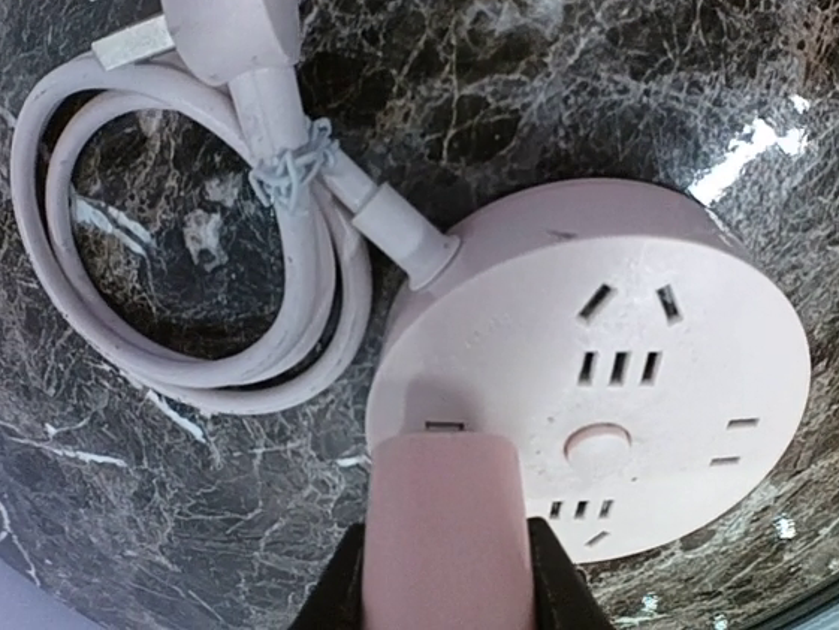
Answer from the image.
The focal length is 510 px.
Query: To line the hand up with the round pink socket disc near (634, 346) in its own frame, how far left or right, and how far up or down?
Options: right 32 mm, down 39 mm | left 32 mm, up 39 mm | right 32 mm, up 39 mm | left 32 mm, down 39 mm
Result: right 32 mm, up 39 mm
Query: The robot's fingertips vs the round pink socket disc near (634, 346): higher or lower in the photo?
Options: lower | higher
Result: lower
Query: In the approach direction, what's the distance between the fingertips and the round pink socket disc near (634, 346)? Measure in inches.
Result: 0.5 in
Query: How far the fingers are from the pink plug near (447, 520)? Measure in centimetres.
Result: 2.5 cm
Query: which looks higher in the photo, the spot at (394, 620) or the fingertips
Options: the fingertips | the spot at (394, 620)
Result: the fingertips
